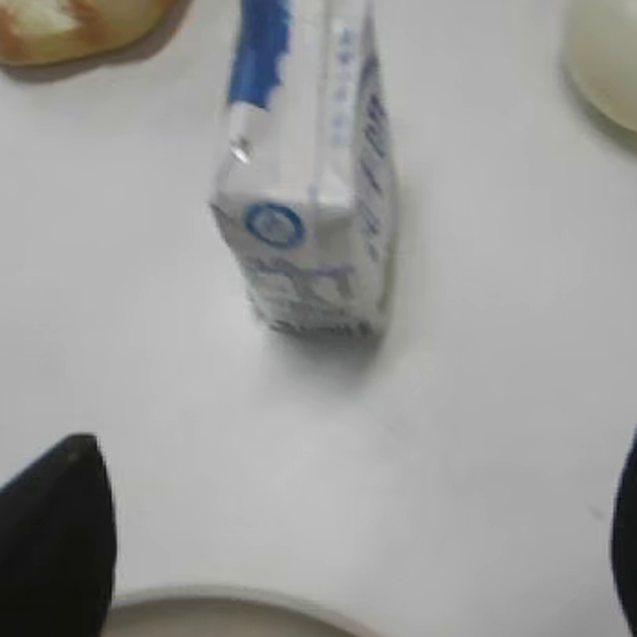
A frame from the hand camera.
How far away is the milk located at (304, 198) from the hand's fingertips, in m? The fingertips are 0.095 metres from the milk located at (304, 198).
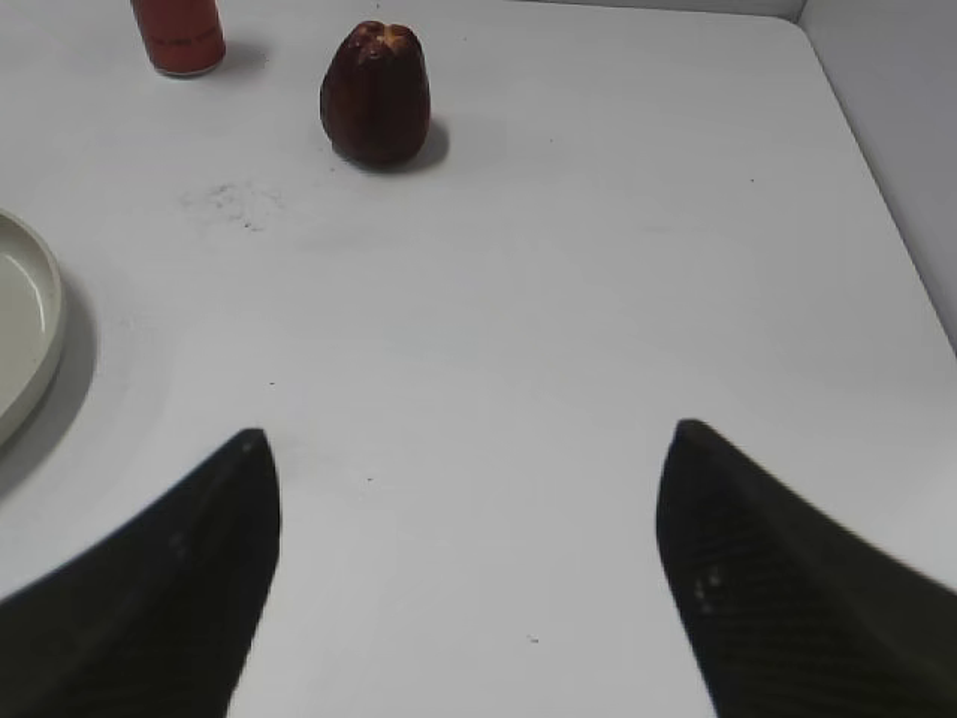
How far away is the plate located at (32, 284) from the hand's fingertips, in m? The fingertips are 0.355 metres from the plate located at (32, 284).
